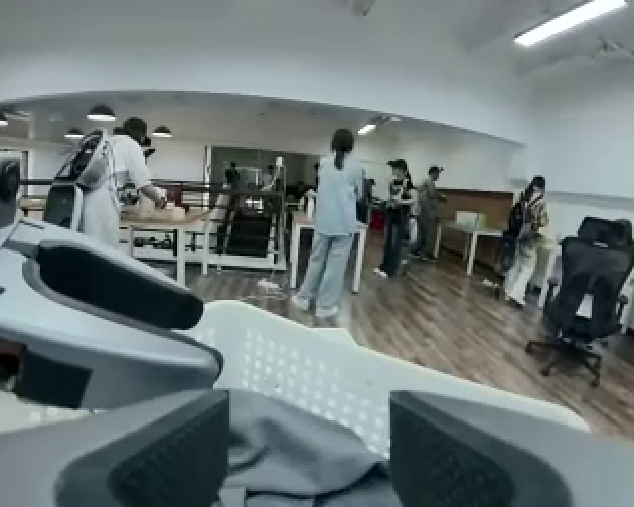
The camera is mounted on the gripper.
Out of the spot at <409, 81> and the spot at <405, 334>, closest to the camera is the spot at <405, 334>.
The depth gap between the spot at <333, 367> and the farther spot at <554, 29> is 5.7ft.
The distance from the spot at <554, 29> to the spot at <176, 75> is 13.8ft.
The actual distance between the spot at <425, 347> and the spot at <409, 81> is close to 11.1ft.
Comparing the spot at <176, 75> with the spot at <393, 95>, the object at greater depth is the spot at <393, 95>.
The spot at <425, 347> is at a depth of 7.9ft.
